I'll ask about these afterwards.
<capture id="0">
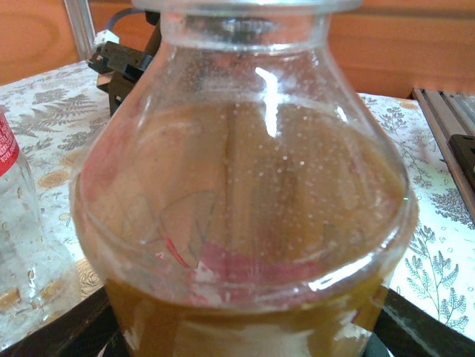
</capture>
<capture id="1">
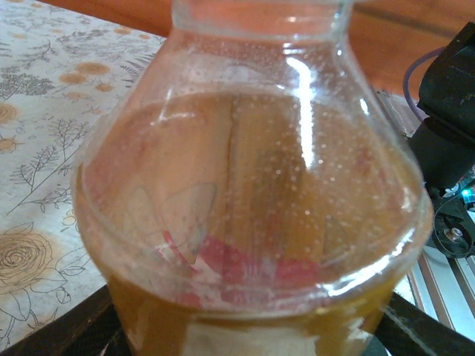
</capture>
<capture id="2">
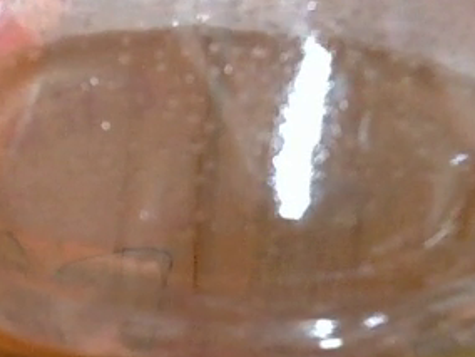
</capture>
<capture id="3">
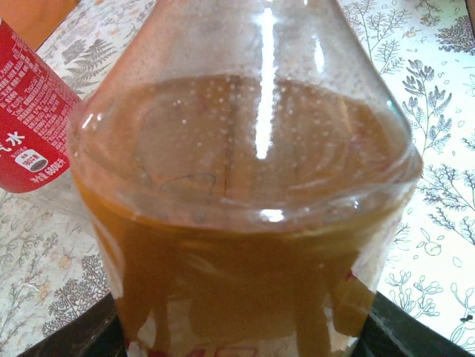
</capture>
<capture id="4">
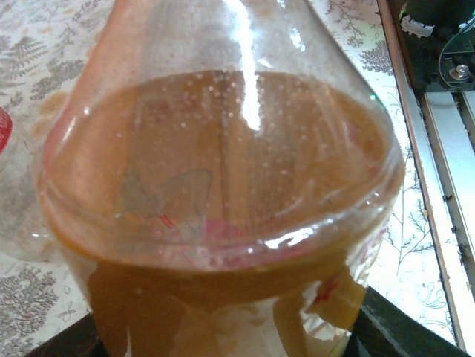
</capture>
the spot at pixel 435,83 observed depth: 253 millimeters
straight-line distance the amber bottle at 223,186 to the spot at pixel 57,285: 147 millimeters
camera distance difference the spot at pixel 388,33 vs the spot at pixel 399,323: 260 millimeters
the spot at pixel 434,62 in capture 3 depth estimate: 260 millimeters
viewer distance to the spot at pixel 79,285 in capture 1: 166 millimeters
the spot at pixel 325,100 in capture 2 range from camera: 268 millimeters
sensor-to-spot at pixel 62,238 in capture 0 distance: 222 millimeters
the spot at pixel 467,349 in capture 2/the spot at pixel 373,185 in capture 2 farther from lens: The spot at pixel 373,185 in capture 2
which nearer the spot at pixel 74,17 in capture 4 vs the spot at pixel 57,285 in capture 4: The spot at pixel 57,285 in capture 4
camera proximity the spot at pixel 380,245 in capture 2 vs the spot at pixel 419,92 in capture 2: The spot at pixel 380,245 in capture 2
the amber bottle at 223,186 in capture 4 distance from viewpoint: 209 millimeters
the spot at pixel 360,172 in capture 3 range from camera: 208 millimeters
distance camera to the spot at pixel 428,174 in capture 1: 287 millimeters
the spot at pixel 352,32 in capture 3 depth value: 313 millimeters
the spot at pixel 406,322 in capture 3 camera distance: 62 millimeters
